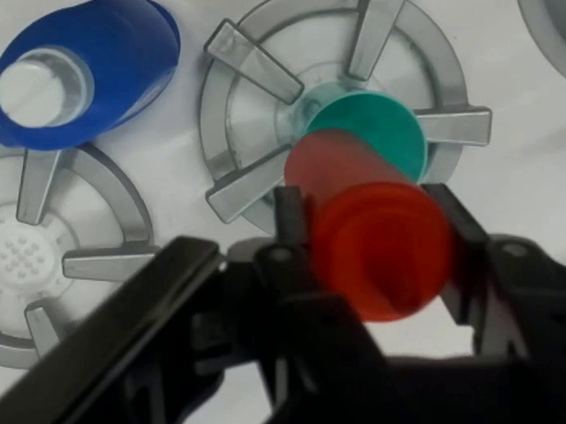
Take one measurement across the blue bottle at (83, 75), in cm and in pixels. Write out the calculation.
Physical size: about 4.3 cm
Edge pixels: (61, 10), (103, 132)
Size in the image = sqrt((103 - 61)^2 + (132 - 10)^2) = 129 px
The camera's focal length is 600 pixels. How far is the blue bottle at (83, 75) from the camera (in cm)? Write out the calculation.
Distance from the camera = focal length * physical size / size in the image = 600 * 4.3 / 129 = 20.0 cm
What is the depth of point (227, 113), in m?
0.30
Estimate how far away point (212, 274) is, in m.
0.12
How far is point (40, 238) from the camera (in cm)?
30.3
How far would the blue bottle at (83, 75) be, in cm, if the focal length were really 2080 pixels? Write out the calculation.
Distance from the camera = focal length * physical size / size in the image = 2080 * 4.3 / 129 = 69.3 cm
